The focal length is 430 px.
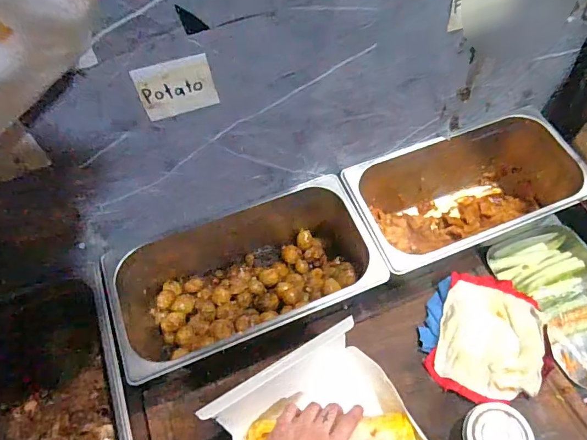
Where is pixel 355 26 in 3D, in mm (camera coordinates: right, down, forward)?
(63, -191, 429)

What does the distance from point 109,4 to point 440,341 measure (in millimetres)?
511

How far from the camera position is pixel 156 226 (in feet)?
1.870

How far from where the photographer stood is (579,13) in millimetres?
526

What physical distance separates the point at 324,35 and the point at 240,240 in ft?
1.066

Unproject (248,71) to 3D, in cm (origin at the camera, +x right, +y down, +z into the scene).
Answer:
(-4.2, -14.6, 43.2)

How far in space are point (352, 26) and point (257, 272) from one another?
35.7 centimetres

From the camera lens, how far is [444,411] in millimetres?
506

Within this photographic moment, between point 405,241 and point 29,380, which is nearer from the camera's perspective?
point 29,380

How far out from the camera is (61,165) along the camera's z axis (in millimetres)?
438

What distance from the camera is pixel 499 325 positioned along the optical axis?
0.547 meters

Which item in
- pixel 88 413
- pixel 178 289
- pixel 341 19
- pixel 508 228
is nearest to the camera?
pixel 341 19

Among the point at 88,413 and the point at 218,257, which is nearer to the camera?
the point at 88,413

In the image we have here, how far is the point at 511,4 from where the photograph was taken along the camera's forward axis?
0.476 m

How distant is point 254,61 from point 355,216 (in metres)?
0.228

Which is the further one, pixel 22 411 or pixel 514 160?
pixel 514 160

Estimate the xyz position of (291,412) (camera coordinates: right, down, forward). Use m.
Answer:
(-0.002, 0.222, 0.484)

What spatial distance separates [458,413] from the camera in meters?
0.501

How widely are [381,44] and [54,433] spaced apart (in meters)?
0.573

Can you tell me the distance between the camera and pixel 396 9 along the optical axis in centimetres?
42.7

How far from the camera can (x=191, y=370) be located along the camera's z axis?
0.561m

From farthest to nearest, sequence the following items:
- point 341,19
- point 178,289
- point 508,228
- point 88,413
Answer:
point 178,289 → point 508,228 → point 88,413 → point 341,19

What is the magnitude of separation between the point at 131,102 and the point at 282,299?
12.42 inches
